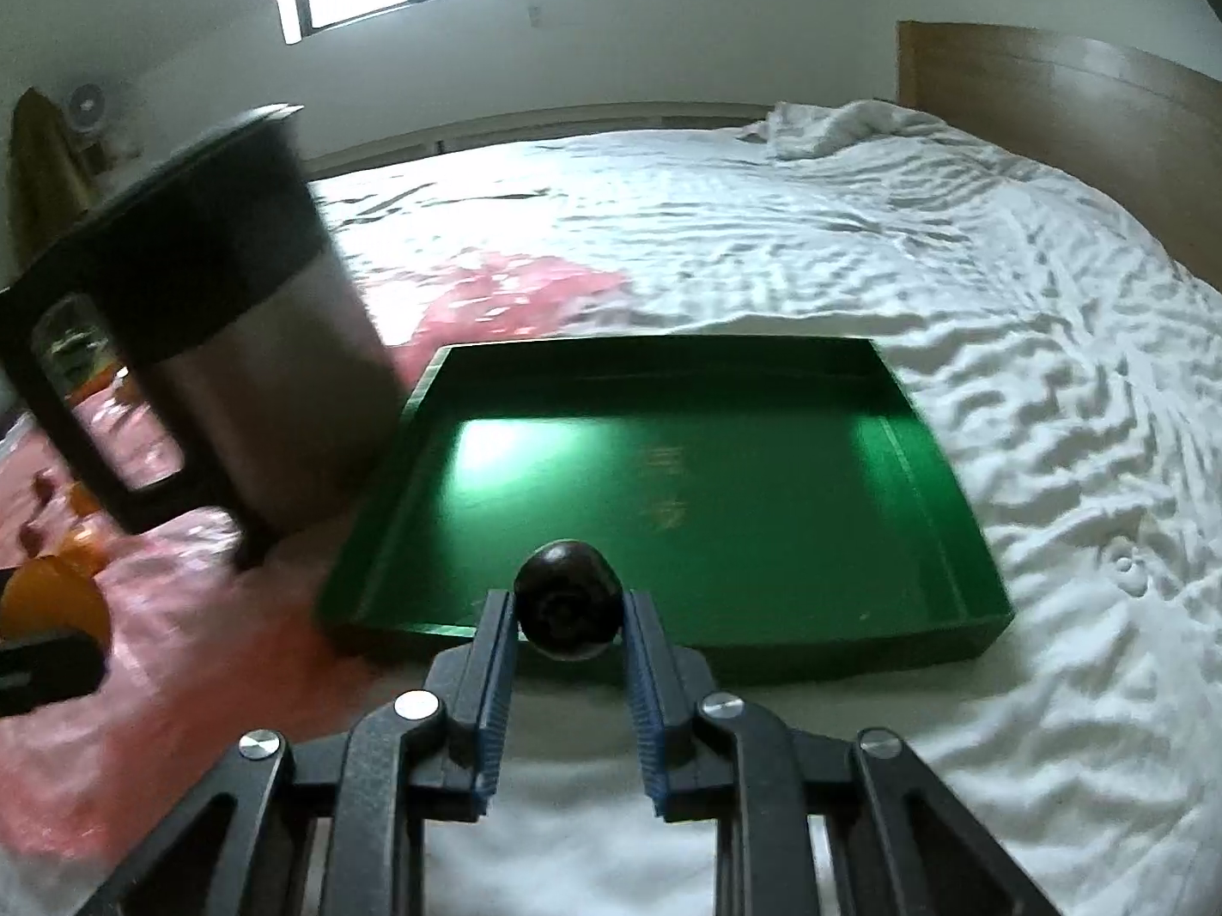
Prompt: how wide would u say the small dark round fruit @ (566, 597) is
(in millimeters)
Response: About 24 millimeters, judging by the image.

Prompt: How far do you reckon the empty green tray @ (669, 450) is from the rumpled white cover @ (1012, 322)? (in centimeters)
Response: My estimate is 36.9 centimeters.

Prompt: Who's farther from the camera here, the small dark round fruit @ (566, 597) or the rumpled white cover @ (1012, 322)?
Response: The rumpled white cover is the farther one.

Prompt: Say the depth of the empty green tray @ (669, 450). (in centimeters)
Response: Around 30.1 centimeters.

